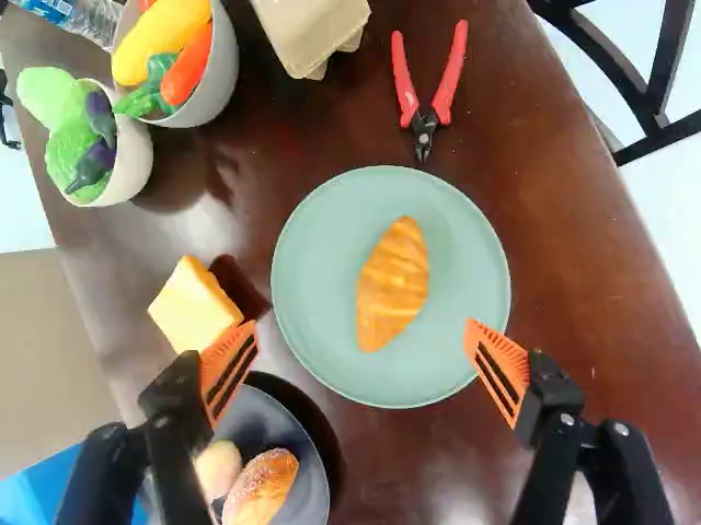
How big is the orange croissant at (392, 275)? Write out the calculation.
Real span ≈ 11.1 cm
Opposite edges: (392, 224), (392, 337)
Apparent span = 337 − 224 = 113 px
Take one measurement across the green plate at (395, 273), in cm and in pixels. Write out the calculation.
Real span ≈ 25.2 cm
Opposite edges: (328, 385), (449, 186)
Apparent span = √((449 − 328)² + (385 − 186)²) = 233 px
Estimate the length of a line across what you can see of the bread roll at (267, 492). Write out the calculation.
Real span ≈ 6.3 cm
Opposite edges: (238, 479), (284, 501)
Apparent span = √((284 − 238)² + (501 − 479)²) = 51 px
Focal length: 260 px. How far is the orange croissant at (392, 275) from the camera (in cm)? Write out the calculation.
Depth = focal length × real span / apparent span = 260 × 11.1 / 113 = 25.5 cm
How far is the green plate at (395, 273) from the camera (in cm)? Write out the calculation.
Depth = focal length × real span / apparent span = 260 × 25.2 / 233 = 28.1 cm
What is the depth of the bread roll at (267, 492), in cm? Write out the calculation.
Depth = focal length × real span / apparent span = 260 × 6.3 / 51 = 32.1 cm
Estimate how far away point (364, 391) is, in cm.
29.7
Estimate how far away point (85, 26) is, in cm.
28.9
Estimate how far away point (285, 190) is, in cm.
31.7
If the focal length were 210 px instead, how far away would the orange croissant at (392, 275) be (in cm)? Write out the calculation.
Depth = focal length × real span / apparent span = 210 × 11.1 / 113 = 20.6 cm
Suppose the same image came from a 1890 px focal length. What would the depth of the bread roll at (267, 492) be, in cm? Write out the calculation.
Depth = focal length × real span / apparent span = 1890 × 6.3 / 51 = 233.5 cm
